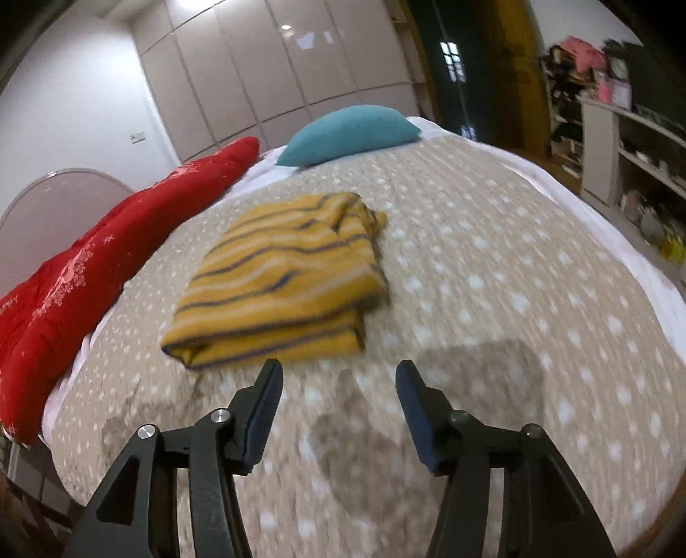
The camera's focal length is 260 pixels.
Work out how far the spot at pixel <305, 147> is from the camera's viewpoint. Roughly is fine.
About 69 centimeters.
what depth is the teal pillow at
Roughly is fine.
About 65 centimeters.
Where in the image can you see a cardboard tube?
I can't answer that: there isn't a cardboard tube in the photo.
